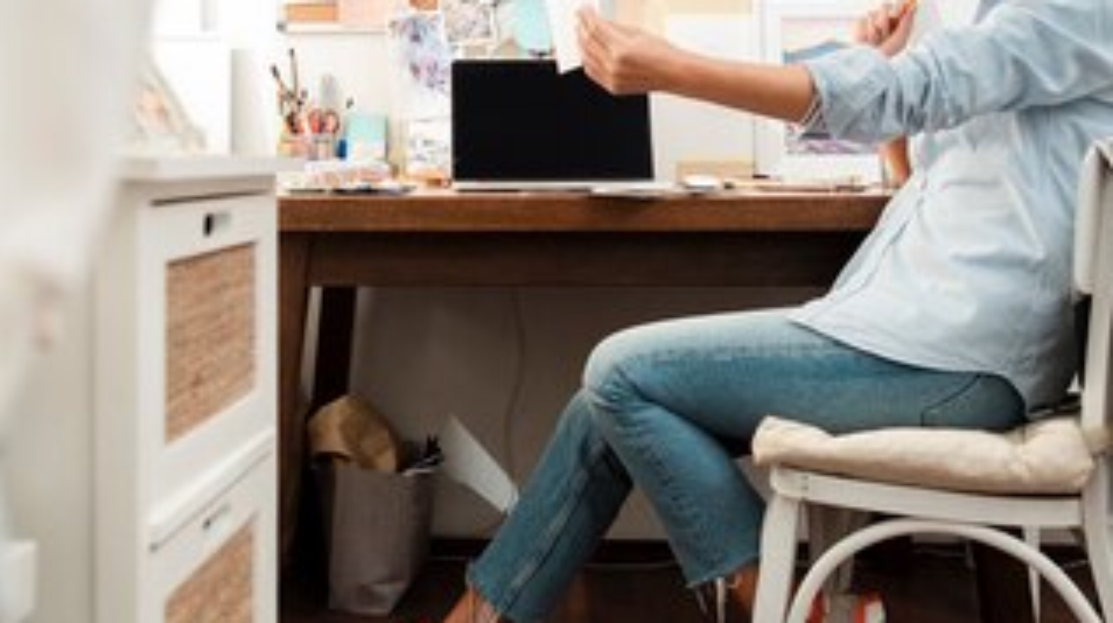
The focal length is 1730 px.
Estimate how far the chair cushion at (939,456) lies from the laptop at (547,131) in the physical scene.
~4 ft
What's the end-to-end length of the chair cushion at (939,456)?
~1 ft
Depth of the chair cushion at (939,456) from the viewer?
~6 ft
